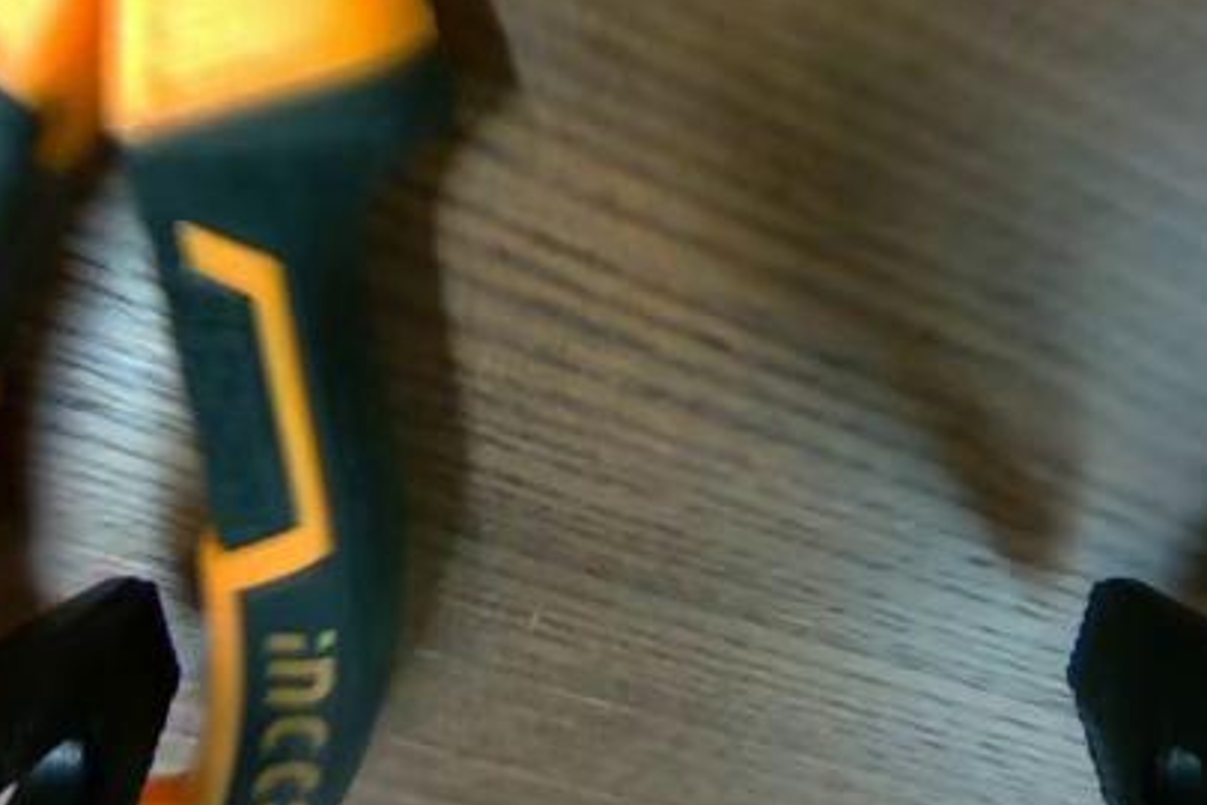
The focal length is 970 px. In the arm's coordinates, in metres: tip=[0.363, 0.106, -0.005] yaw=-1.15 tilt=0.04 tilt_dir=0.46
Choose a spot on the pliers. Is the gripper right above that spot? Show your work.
Pliers: at (28, 28)
Spot straight below the gripper: (624, 576)
Gap right in the picture: about -0.037 m
Gap up in the picture: about 0.059 m
Picture right, in the arm's axes = (cos(yaw), sin(yaw)) = (cos(-1.15), sin(-1.15)) = (0.408, -0.913)
Picture up, in the arm's axes = (-sin(yaw), cos(yaw)) = (0.913, 0.408)
Move = gap right * picture right + gap up * picture up = -0.037 * (0.408, -0.913) + 0.059 * (0.913, 0.408) = (0.039, 0.058) m
Goal = tip + move = (0.363, 0.106) + (0.039, 0.058) = (0.402, 0.164) m
Length of the move = sqrt(0.039^2 + 0.058^2) = 0.070 m
Lined up (within 0.02 m)? 0.070 >= 0.02, so no
